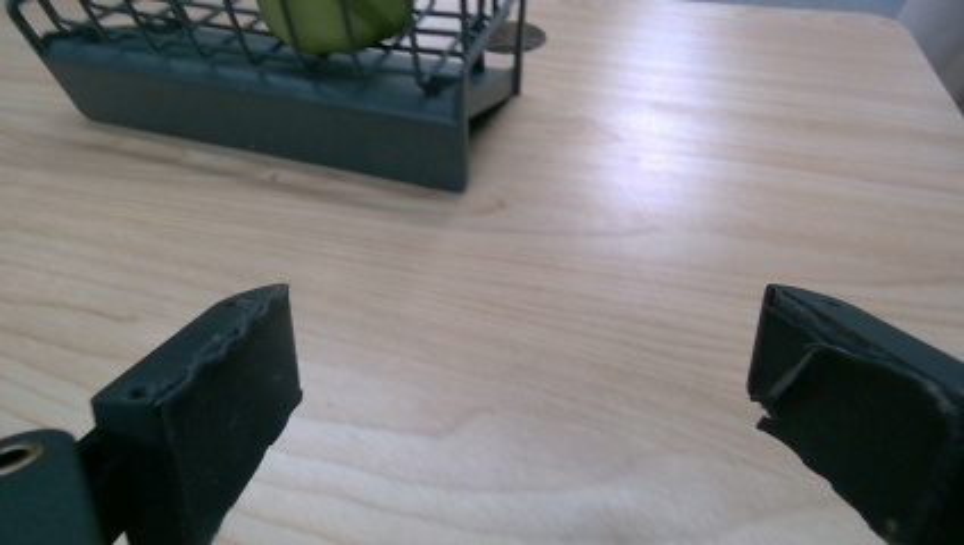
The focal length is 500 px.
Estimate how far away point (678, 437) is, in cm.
15.0
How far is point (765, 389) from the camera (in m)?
0.08
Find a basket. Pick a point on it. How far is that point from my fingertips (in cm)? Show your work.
Where the fingertips would meet: pixel (520, 300), depth ~ 11.2 cm
Basket: pixel (273, 112), depth ~ 22.9 cm
Forward = object depth - fingertip depth = 22.9 - 11.2 = 11.7 cm
Right of the fingertips ~ -10.5 cm
Down from the fingertips ~ -8.1 cm
Distance = sqrt(forward**2 + right**2 + down**2) = sqrt(11.7**2 + (-10.5)**2 + (-8.1)**2) = 17.7 cm
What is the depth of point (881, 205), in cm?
21.3
